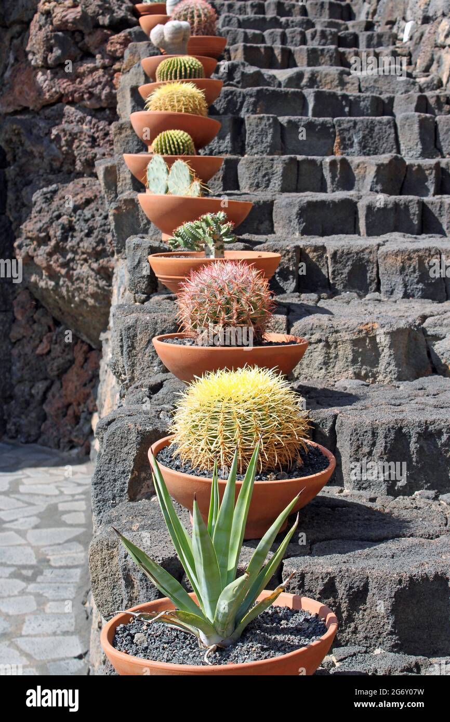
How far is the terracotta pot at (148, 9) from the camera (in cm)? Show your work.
Edges: (135, 9), (165, 8)
True size ≈ 29.4 cm
Apparent size = sqrt((165 - 135)^2 + (9 - 8)^2) = 30 px
Focal length ≈ 740 px
Depth = focal length * true size / apparent size = 740 * 29.4 / 30 = 725.2 cm
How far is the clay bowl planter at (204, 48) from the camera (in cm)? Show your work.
Edges: (187, 43), (225, 48)
True size ≈ 34.5 cm
Apparent size = sqrt((225 - 187)^2 + (48 - 43)^2) = 38 px
Depth = focal length * true size / apparent size = 740 * 34.5 / 38 = 671.8 cm
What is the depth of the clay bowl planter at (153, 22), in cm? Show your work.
Edges: (144, 32), (166, 14)
True size ≈ 26.7 cm
Apparent size = sqrt((166 - 144)^2 + (32 - 14)^2) = 28 px
Depth = focal length * true size / apparent size = 740 * 26.7 / 28 = 705.6 cm
